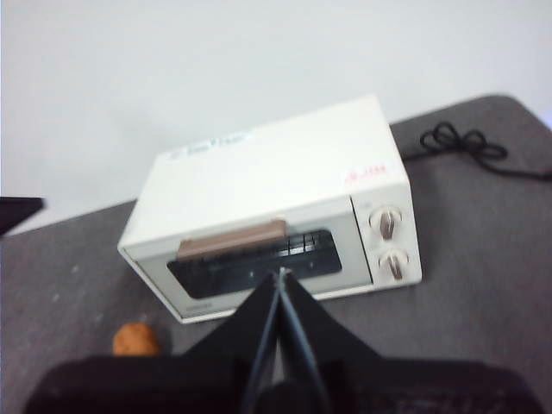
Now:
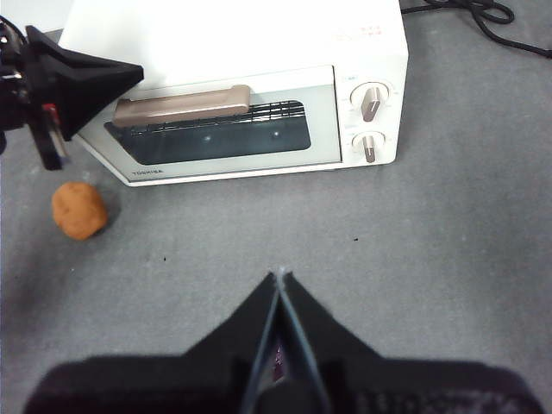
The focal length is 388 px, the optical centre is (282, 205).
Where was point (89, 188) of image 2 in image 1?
[147, 327]
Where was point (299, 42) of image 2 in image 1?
[322, 184]
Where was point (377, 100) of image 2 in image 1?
[391, 221]
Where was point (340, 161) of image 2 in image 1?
[371, 283]
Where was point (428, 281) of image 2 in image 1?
hidden
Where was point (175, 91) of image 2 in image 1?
[226, 230]
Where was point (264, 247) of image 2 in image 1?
hidden
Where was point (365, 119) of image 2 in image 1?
[385, 239]
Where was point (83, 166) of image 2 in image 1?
[141, 310]
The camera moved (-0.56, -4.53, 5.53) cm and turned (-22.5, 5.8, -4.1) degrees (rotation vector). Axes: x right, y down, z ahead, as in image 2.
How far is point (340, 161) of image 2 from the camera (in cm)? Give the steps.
Same point in image 1: (371, 283)
Lens distortion: small
With the camera's turn undone = (371, 283) rotated by (22.5, -5.8, 4.1) degrees = (330, 133)
Shift in y = 133 - 161 = -28 px
Pixels from centre = 133 - 205 = -72 px
Depth = (focal length × move down - pixels from centre × move ahead) / shift = (388 × (-4.53) - (-72) × 5.53) / (-28) = (-1757.64 - (-398.16)) / (-28) = -1359.48 / (-28) = 48.6 cm
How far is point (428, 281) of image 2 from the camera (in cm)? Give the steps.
Same point in image 1: hidden, so can't triangulate
Estimated depth ≈ 43.8 cm
